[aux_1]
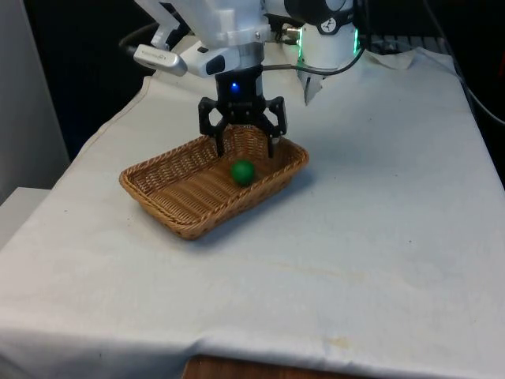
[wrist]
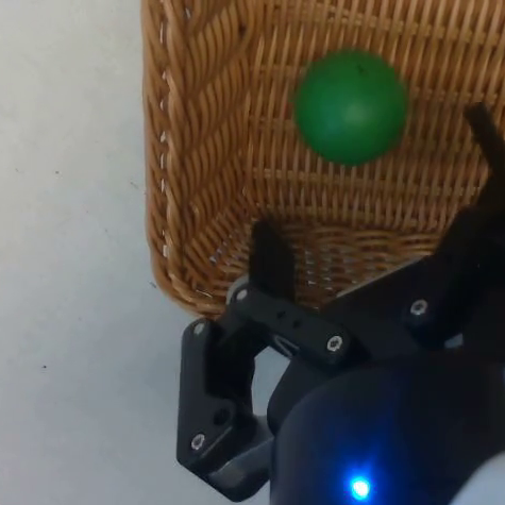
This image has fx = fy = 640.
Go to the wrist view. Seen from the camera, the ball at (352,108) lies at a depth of 25.0cm.
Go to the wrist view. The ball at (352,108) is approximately 4.6cm in width.
